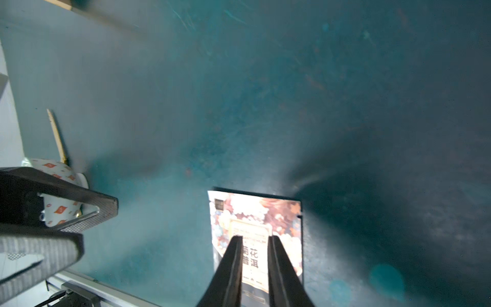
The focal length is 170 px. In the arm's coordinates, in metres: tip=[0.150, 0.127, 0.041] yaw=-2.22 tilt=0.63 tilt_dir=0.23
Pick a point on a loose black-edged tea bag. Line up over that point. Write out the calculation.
Loose black-edged tea bag: pixel (255, 212)
Spot straight below the gripper: (273, 222)
Error right in the image ≈ -0.014 m
Error up in the image ≈ 0.004 m
Image right, in the arm's axes = (cos(yaw), sin(yaw)) = (cos(-2.22), sin(-2.22)) = (-0.605, -0.797)
Image up, in the arm's axes = (-sin(yaw), cos(yaw)) = (0.797, -0.605)
Move = error right × image right + error up × image up = -0.014 × (-0.605, -0.797) + 0.004 × (0.797, -0.605) = (0.012, 0.009) m
Goal = tip + move = (0.150, 0.127) + (0.012, 0.009) = (0.162, 0.136) m
Length of the move = √(0.012² + 0.009²) = 0.015 m
Lined up before the move (within 0.02 m)? 0.015 < 0.02, so yes
